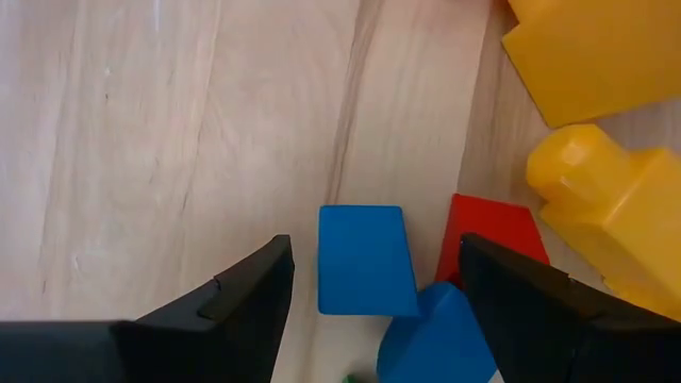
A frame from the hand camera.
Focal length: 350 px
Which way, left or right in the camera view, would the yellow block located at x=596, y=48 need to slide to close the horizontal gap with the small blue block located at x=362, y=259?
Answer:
left
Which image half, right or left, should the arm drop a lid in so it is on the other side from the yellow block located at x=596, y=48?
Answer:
left
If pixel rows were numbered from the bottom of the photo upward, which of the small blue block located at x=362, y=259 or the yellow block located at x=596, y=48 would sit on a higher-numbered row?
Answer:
the yellow block
